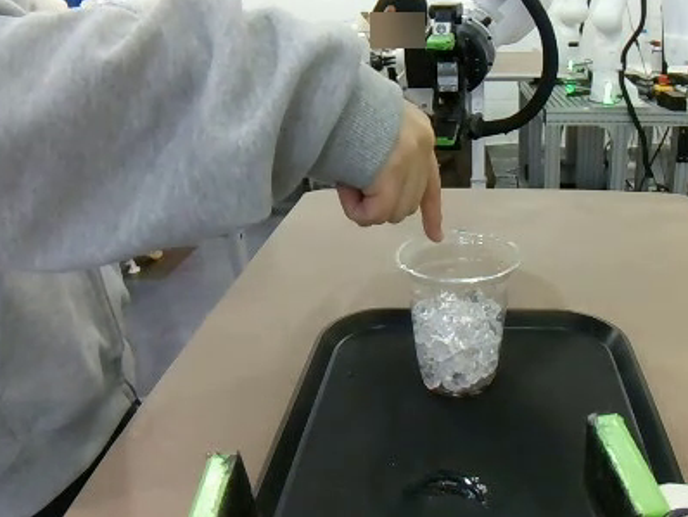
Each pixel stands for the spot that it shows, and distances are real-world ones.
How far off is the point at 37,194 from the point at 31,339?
210 mm

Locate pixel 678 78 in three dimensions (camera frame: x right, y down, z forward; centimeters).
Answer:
(144.8, -79.4, 238.8)

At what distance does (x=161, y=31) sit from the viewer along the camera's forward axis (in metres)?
0.299

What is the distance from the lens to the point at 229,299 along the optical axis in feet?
2.142

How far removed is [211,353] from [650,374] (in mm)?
381

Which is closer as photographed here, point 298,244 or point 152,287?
point 298,244

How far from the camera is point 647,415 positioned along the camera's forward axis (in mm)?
401

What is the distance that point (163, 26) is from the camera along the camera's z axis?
29.9cm

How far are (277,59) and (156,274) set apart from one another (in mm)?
2599

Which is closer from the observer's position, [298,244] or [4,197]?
[4,197]

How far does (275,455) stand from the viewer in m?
0.401

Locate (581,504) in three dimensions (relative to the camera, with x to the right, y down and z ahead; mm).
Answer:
(144, 152, 347)

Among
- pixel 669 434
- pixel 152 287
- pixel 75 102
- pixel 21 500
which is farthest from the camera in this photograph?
pixel 152 287

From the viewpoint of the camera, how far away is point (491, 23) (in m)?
0.700

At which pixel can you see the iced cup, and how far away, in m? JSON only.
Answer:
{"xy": [455, 325], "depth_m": 0.425}

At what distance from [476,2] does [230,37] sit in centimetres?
48.2

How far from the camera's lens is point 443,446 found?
0.413m

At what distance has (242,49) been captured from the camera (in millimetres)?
316
